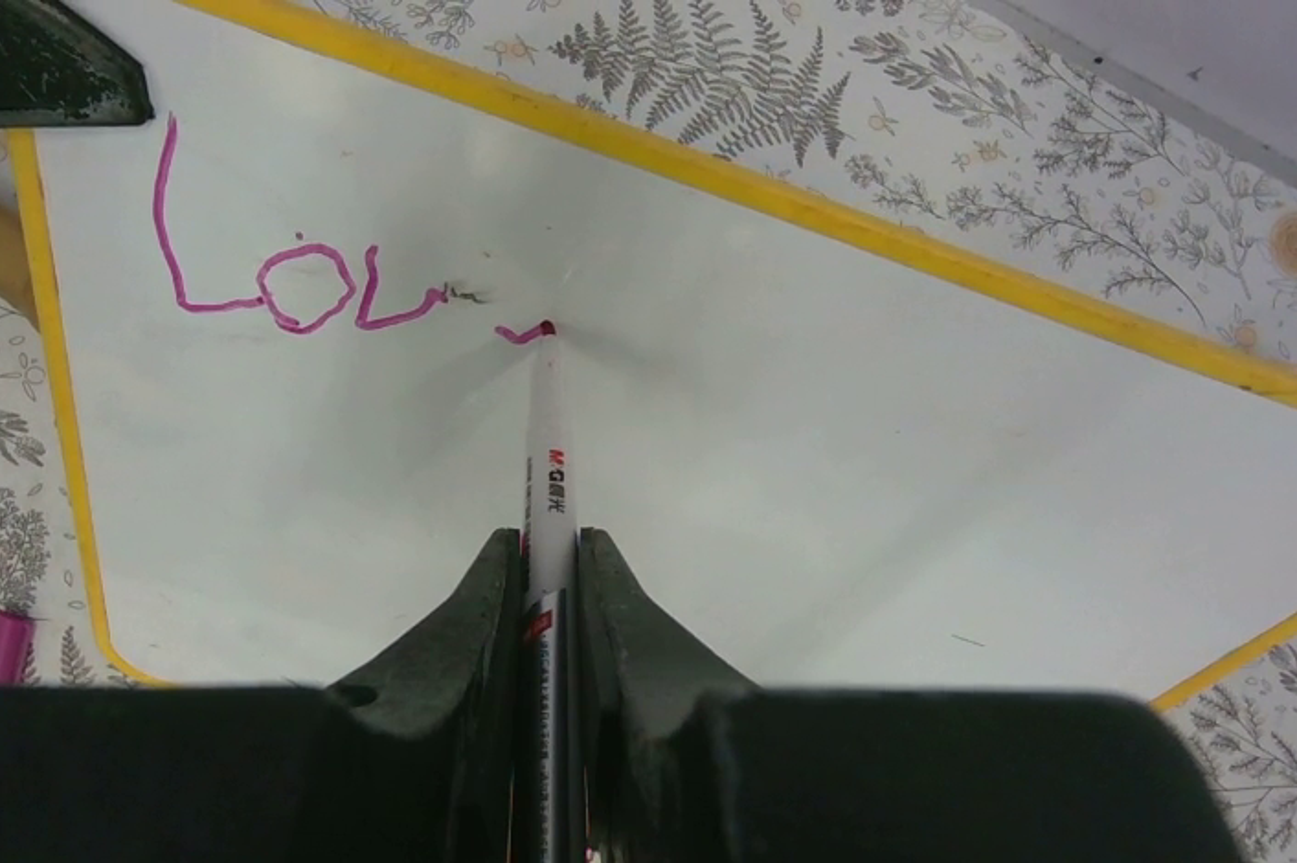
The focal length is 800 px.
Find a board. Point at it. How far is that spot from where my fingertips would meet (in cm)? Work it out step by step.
Where the fingertips would meet: at (550, 548), depth ≈ 14.9 cm
Board: at (912, 491), depth ≈ 21.0 cm
Ahead = object depth − fingertip depth = 21.0 − 14.9 = 6.1 cm
Right of the fingertips ≈ 9.6 cm
Down from the fingertips ≈ -0.7 cm
Distance = √(ahead² + right² + down²) = √(6.1² + 9.6² + (-0.7)²) = 11.4 cm
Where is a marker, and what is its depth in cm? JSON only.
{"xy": [550, 775], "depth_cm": 9.4}
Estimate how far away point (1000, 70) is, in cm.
42.7
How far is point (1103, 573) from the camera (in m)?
0.221
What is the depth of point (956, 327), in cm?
17.9
